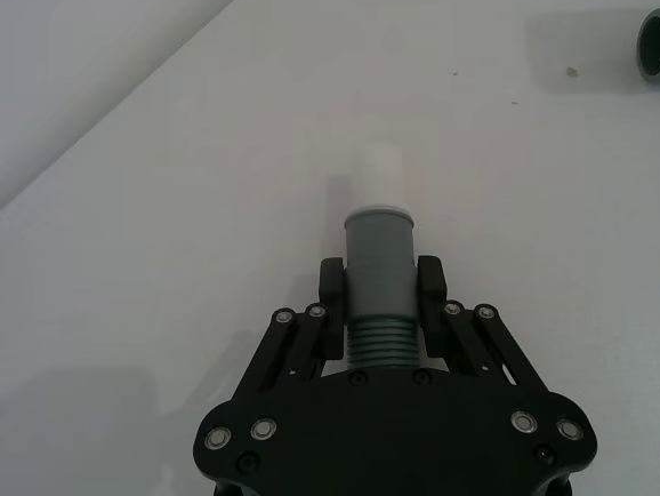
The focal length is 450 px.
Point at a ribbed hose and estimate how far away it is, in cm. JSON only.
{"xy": [379, 342], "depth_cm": 13.6}
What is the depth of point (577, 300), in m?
0.14
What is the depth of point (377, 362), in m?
0.13
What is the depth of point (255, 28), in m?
0.17
